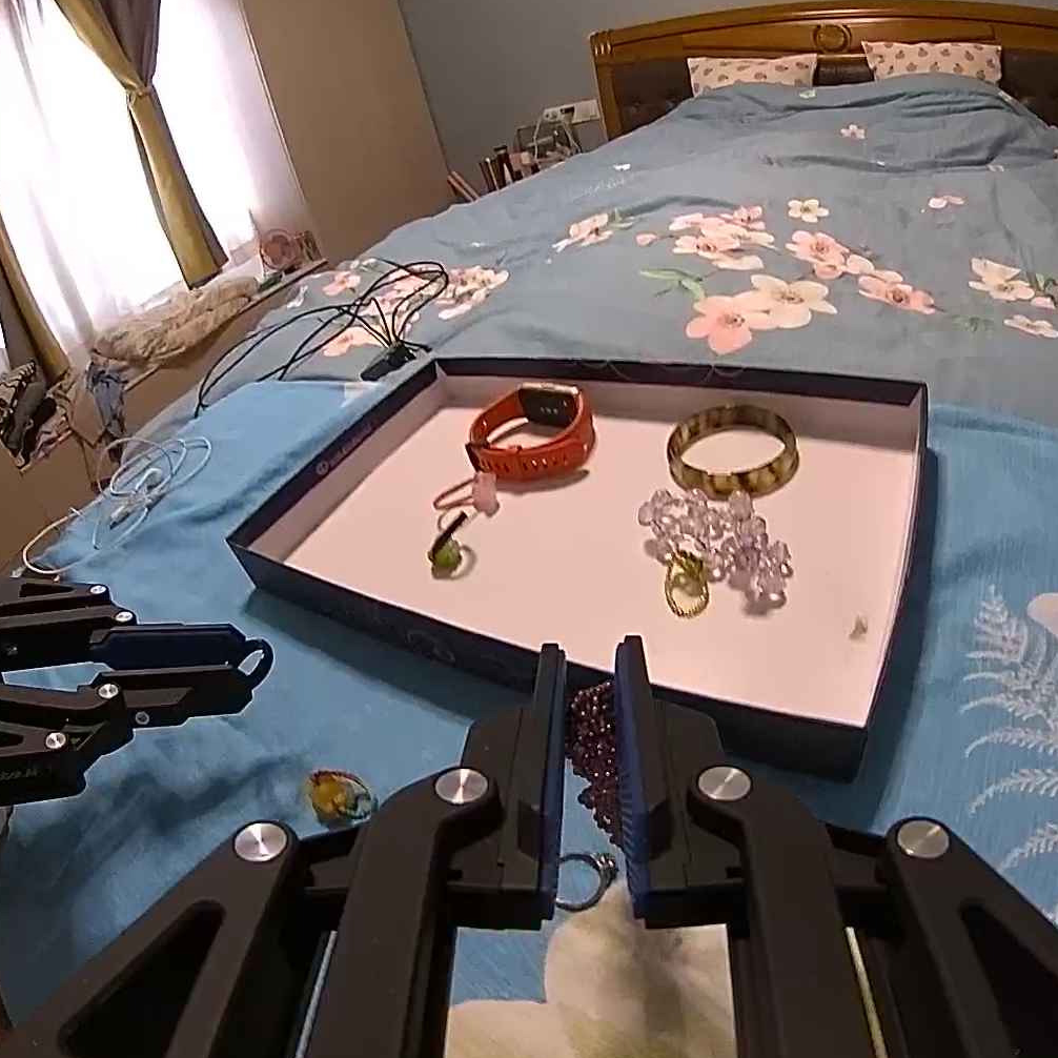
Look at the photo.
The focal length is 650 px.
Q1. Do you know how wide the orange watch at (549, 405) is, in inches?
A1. 2.6 in.

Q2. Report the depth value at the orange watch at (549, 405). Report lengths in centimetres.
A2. 35.0 cm.

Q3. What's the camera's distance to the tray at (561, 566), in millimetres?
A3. 271 mm.

